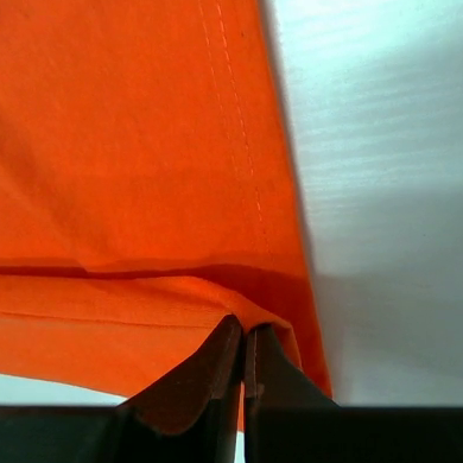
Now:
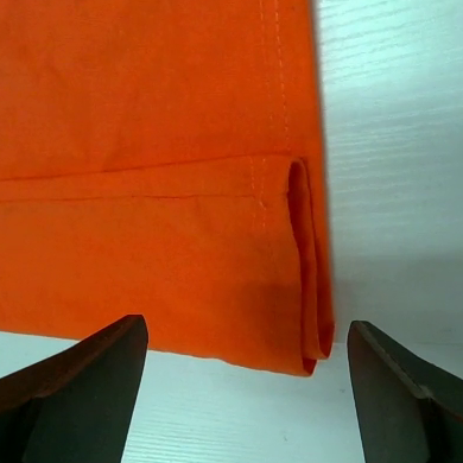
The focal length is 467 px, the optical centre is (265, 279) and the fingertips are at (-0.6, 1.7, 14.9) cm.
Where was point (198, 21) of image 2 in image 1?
[137, 49]
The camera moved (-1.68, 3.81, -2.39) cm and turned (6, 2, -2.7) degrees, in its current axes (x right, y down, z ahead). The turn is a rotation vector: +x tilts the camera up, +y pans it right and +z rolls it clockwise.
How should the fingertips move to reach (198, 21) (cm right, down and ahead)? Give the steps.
Same point in image 1: (137, 49)
Lens distortion: small
With the camera's turn undone = (137, 49) rotated by (-6, -2, 2.7) degrees = (135, 99)
Shift in y = 99 − 21 = 78 px
Pixels from centre = 99 − 279 = -180 px
Depth = (focal length × move down − pixels from centre × move ahead) / shift = (467 × 3.81 − (-180) × (-2.39)) / 78 = (1779.27 − 430.2) / 78 = 1349.07 / 78 = 17.3 cm
Right of the camera = (x − centre x) × depth / focal length = (198 − 265) × 17.3 / 467 = -2.5 cm
Down from the camera = (y − centre y) × depth / focal length = (21 − 279) × 17.3 / 467 = -9.6 cm
Offset = (right, down, depth) − fingertips = (-2.5, -9.6, 17.3) − (-0.6, 1.7, 14.9) = (-1.9, -11.3, 2.4) cm
Between the fingers? no
